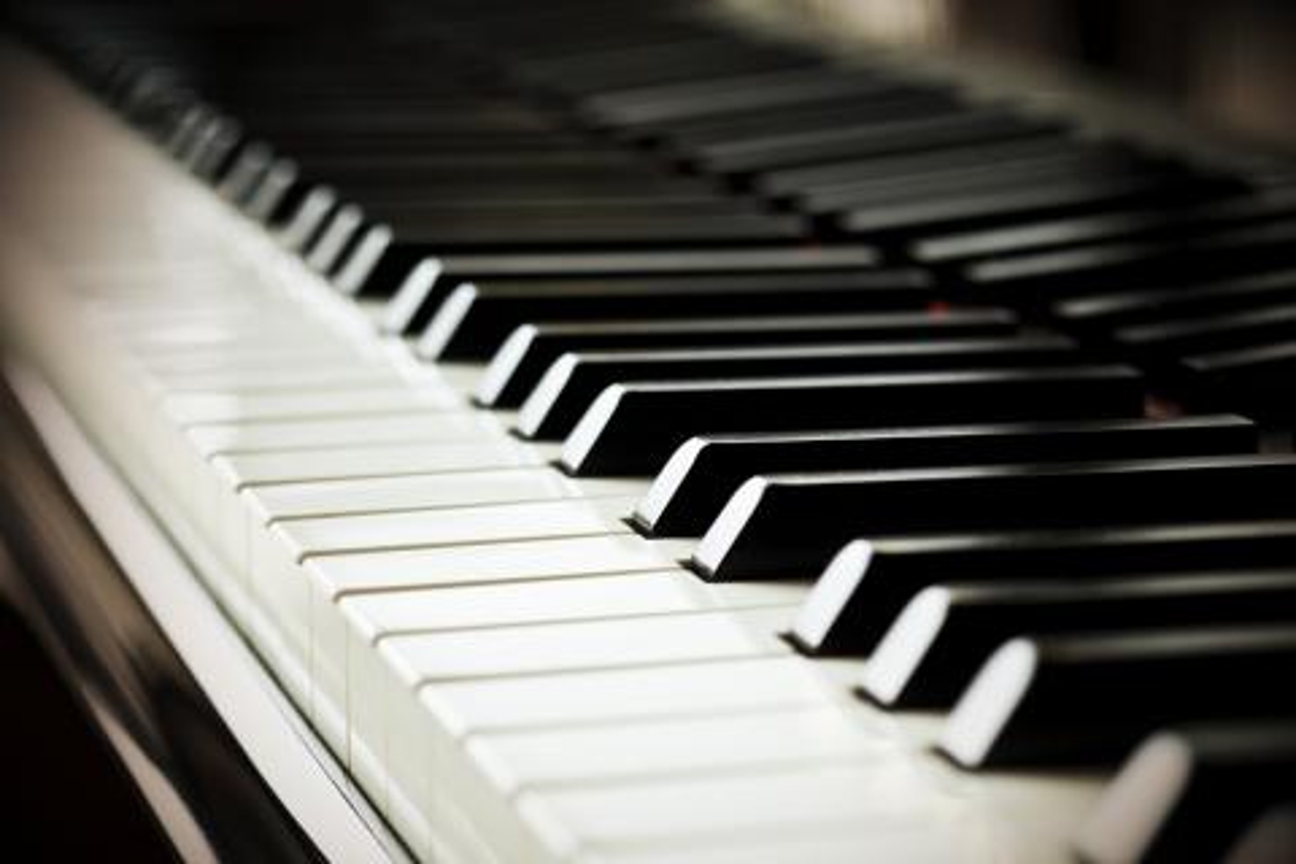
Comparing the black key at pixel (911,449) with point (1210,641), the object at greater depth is the black key at pixel (911,449).
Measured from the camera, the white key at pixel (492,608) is 41.7 cm away.
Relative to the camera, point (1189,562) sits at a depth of 41.0 cm.
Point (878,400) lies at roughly 49.4 cm from the camera.
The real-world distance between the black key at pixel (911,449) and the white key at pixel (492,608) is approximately 6.9 cm.
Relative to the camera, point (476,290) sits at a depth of 56.6 cm.
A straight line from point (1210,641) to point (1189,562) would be 3.7 cm long.
